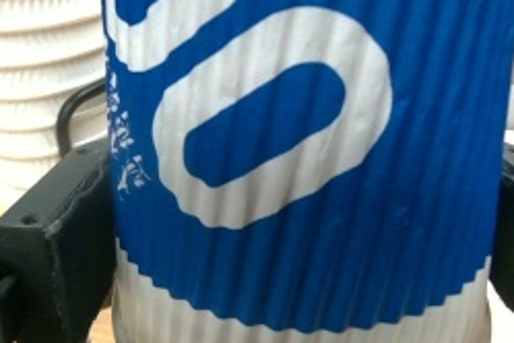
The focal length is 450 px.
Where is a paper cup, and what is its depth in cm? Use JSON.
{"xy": [310, 32], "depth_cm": 5.2}
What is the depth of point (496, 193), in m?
0.069
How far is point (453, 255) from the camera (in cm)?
6.4
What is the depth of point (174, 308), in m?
0.067
